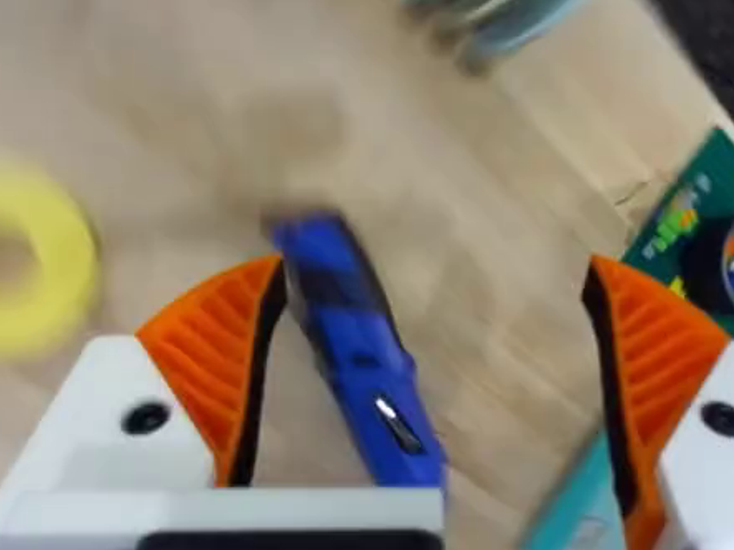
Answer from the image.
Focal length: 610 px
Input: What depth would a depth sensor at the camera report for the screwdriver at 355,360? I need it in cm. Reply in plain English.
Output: The camera is 36.3 cm from the screwdriver at 355,360.
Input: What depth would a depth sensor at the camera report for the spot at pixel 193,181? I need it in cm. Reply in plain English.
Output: The camera is 36.3 cm from the spot at pixel 193,181.
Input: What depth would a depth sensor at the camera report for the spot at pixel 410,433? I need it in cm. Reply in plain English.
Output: The camera is 37.1 cm from the spot at pixel 410,433.
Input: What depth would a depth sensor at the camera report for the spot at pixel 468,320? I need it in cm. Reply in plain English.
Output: The camera is 42.8 cm from the spot at pixel 468,320.
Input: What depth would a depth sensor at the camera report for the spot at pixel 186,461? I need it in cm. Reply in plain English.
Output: The camera is 11.9 cm from the spot at pixel 186,461.
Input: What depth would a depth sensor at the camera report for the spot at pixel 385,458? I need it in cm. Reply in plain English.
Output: The camera is 37.2 cm from the spot at pixel 385,458.
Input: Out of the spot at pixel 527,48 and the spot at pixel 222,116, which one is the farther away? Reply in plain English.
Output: Farther: the spot at pixel 527,48
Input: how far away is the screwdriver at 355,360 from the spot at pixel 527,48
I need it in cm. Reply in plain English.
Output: Estimated: 25.3 cm.
